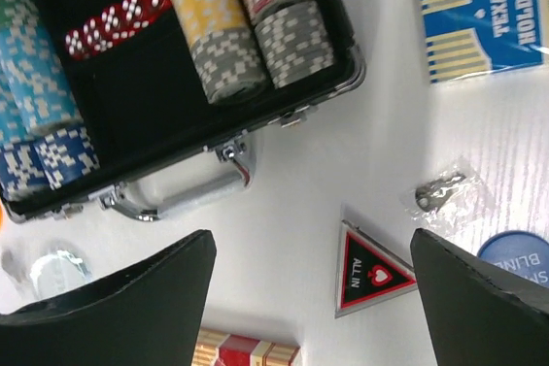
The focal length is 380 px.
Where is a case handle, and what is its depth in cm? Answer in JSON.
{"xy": [237, 153], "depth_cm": 24.5}
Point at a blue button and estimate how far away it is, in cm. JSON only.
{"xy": [522, 253], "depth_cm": 23.3}
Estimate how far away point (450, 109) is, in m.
0.234
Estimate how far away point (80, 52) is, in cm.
26.7
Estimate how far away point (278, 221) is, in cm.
27.5
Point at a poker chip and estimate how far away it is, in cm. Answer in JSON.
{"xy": [67, 153], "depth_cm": 26.2}
